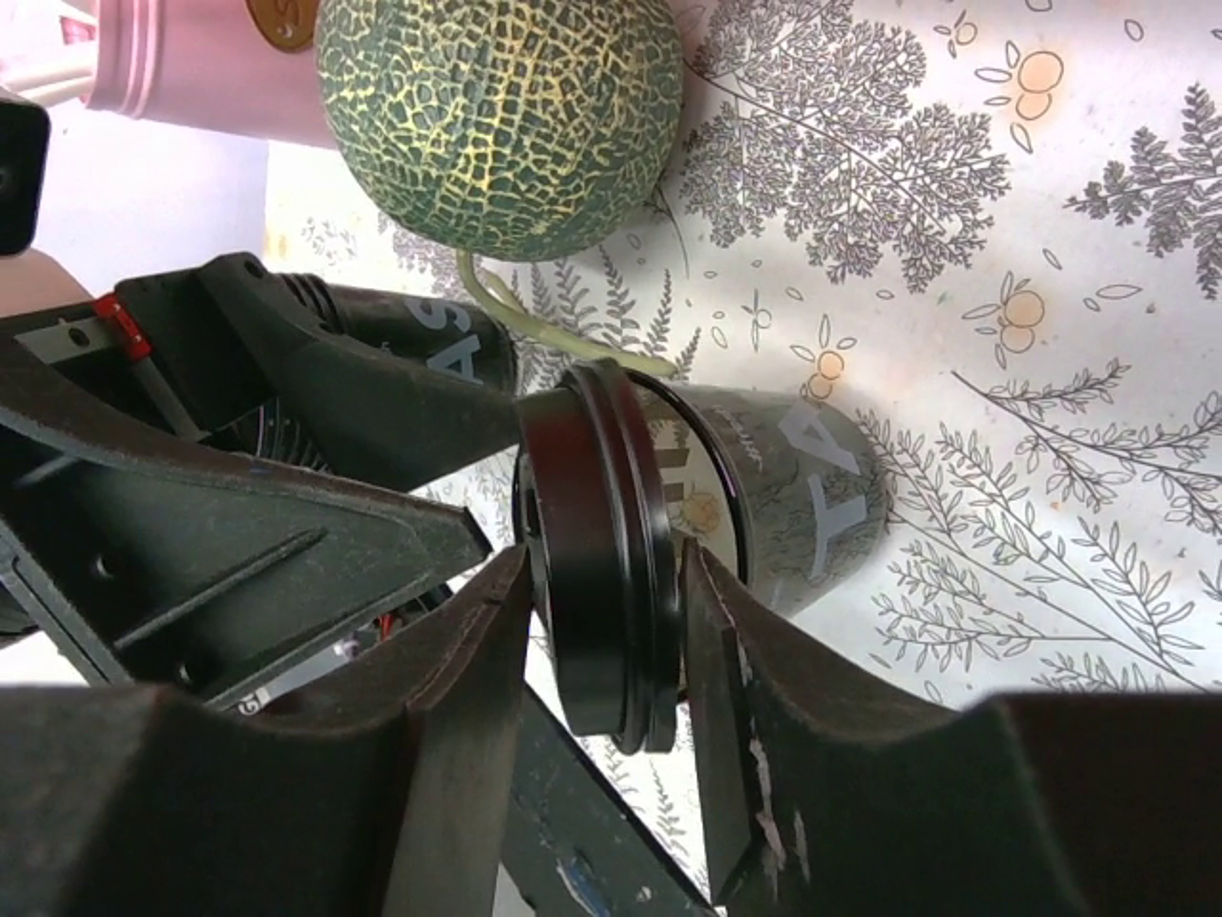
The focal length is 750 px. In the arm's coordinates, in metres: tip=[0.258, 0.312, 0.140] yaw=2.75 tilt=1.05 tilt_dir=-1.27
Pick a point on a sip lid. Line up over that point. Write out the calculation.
Sip lid: at (592, 524)
Where the gripper would land: (786, 521)
Offset right in the image ≈ 0.005 m (as if seen from straight overhead; perspective puts the point's pixel left of the landing spot)
Offset up in the image ≈ 0.010 m
Image right, in the arm's axes = (cos(yaw), sin(yaw)) = (cos(2.75), sin(2.75)) = (-0.924, 0.382)
Image up, in the arm's axes = (-sin(yaw), cos(yaw)) = (-0.382, -0.924)
Move = offset right × image right + offset up × image up = 0.005 × (-0.924, 0.382) + 0.010 × (-0.382, -0.924) = (-0.008, -0.007) m
New position = tip + move = (0.258, 0.312) + (-0.008, -0.007) = (0.250, 0.305) m
Distance to move = √((-0.008)² + (-0.007)²) = 0.011 m
Lined up before moving (within 0.02 m)? 0.011 < 0.02, so yes
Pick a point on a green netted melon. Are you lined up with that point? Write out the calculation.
Green netted melon: at (506, 128)
Where the gripper would land: (786, 521)
Offset right in the image ≈ -0.076 m
Offset up in the image ≈ 0.104 m
Image right, in the arm's axes = (cos(yaw), sin(yaw)) = (cos(2.75), sin(2.75)) = (-0.924, 0.382)
Image up, in the arm's axes = (-sin(yaw), cos(yaw)) = (-0.382, -0.924)
Move = offset right × image right + offset up × image up = -0.076 × (-0.924, 0.382) + 0.104 × (-0.382, -0.924) = (0.030, -0.125) m
New position = tip + move = (0.258, 0.312) + (0.030, -0.125) = (0.288, 0.187) m
Distance to move = √(0.030² + (-0.125)²) = 0.129 m
Lined up (within 0.02 m)? 0.129 ≥ 0.02, so no
